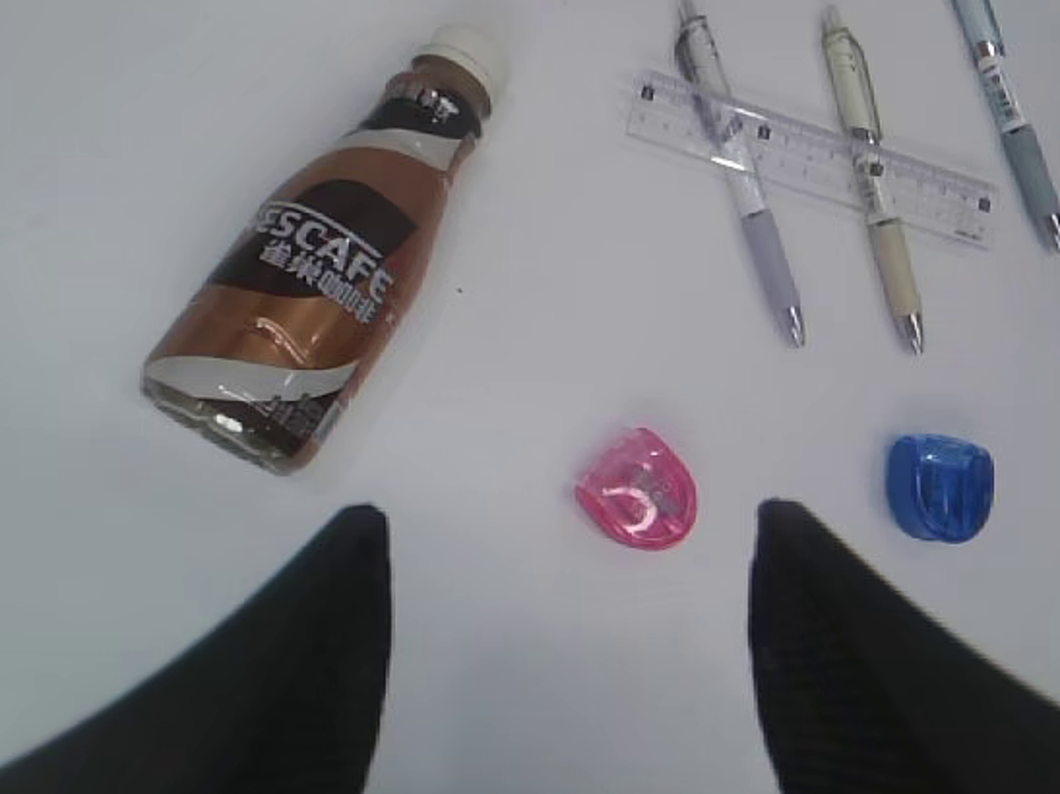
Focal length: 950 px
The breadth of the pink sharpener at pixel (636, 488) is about four centimetres.
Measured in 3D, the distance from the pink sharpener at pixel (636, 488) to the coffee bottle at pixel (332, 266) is thirteen centimetres.
